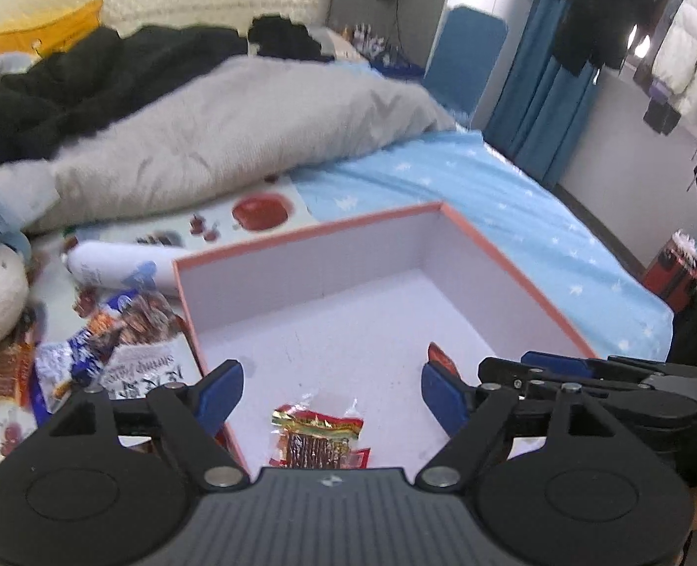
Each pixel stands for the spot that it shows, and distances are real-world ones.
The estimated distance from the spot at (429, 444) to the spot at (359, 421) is 3 in.
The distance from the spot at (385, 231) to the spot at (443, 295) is 5 in.
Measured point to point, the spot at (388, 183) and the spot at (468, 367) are 15 in apart.
